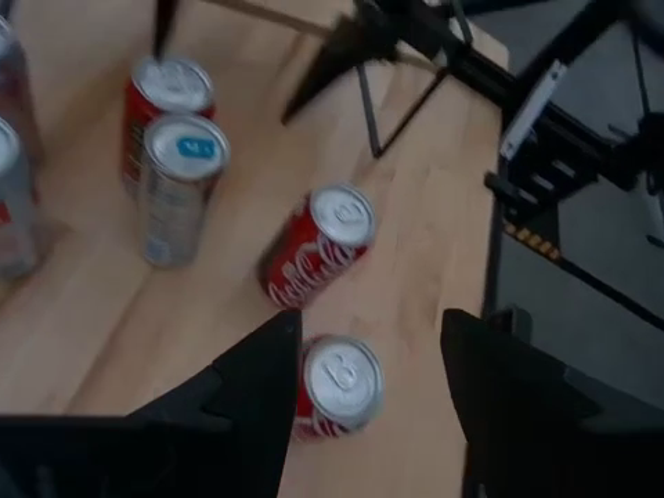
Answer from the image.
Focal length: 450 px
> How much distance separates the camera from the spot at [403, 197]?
roughly 54.5 cm
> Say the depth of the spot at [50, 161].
roughly 38.3 cm
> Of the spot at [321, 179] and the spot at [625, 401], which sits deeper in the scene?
the spot at [321, 179]
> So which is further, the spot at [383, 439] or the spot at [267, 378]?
the spot at [383, 439]
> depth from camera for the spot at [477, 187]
roughly 61.5 cm
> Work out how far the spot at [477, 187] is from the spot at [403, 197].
roughly 13.5 cm
